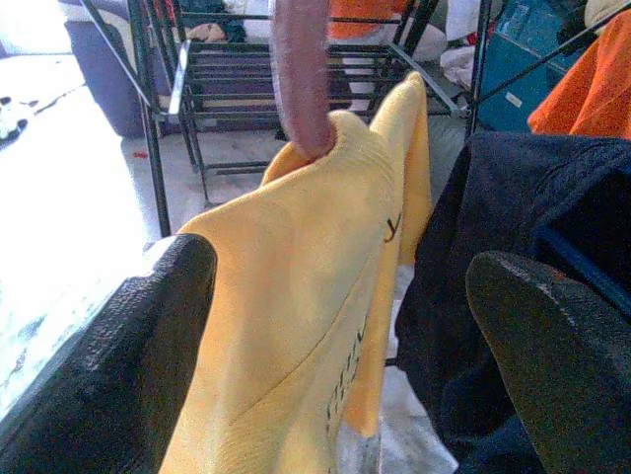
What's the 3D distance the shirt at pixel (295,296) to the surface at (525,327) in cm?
7.0 cm.
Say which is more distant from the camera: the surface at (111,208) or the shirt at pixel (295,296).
The surface at (111,208).
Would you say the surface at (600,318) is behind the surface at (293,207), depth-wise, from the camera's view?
No.
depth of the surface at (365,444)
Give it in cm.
74.5 cm.
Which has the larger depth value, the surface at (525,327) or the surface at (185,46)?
The surface at (185,46).
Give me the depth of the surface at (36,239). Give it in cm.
101.7 cm.
